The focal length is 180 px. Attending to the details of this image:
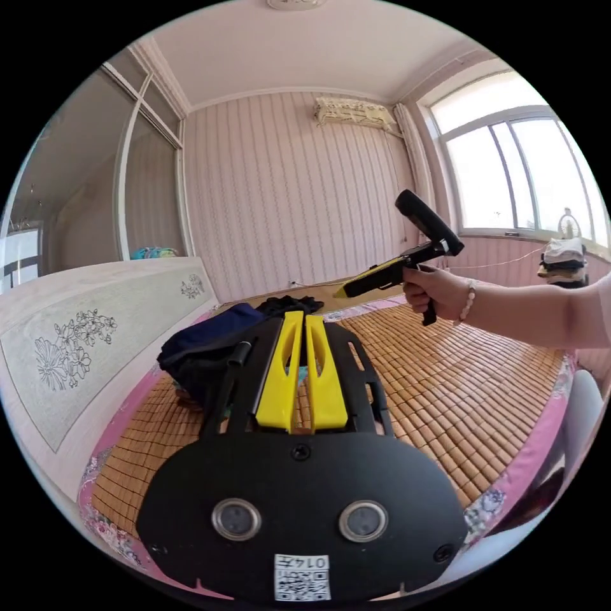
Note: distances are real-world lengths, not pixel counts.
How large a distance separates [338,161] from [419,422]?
249.5cm

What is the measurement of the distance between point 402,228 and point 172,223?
285.5 centimetres

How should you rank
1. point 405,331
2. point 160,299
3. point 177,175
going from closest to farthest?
point 405,331 < point 160,299 < point 177,175

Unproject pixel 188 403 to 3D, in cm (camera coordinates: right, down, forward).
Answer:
(-35.3, 26.8, 41.3)

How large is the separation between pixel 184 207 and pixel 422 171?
3008 mm

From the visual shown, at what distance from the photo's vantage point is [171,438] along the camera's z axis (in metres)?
0.322

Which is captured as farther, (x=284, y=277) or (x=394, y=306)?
(x=284, y=277)

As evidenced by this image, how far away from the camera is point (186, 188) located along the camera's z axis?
146.7 centimetres

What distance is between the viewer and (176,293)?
109.5 centimetres

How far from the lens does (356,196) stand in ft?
6.174

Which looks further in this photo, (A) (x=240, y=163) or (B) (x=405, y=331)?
(A) (x=240, y=163)

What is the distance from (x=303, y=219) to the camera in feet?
6.121

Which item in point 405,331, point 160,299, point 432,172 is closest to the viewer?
point 405,331

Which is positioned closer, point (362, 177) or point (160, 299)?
point (160, 299)

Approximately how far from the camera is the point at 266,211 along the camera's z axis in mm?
1765

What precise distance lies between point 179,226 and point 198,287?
2.624ft

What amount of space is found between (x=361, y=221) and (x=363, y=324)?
1669mm

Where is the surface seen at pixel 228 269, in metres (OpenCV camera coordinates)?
(-0.924, -0.478, 1.886)

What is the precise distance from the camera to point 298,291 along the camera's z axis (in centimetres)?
180.8

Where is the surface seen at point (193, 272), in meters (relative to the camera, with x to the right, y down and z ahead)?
(-1.100, -0.369, 1.476)

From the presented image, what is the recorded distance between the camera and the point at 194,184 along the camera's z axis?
4.842 feet

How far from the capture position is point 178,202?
142.4 cm

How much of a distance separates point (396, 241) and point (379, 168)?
3.379ft
